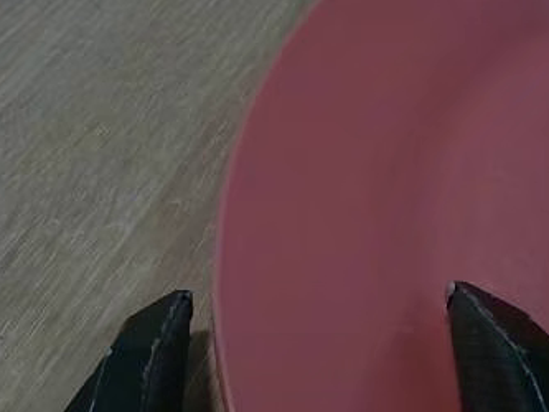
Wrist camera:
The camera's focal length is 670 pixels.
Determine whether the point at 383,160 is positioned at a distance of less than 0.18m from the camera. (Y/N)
Y
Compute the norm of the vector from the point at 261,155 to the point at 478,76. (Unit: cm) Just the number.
5
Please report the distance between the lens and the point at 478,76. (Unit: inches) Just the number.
5
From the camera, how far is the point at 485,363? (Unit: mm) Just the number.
90
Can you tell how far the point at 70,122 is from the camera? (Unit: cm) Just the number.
15
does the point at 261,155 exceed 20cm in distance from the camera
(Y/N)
N
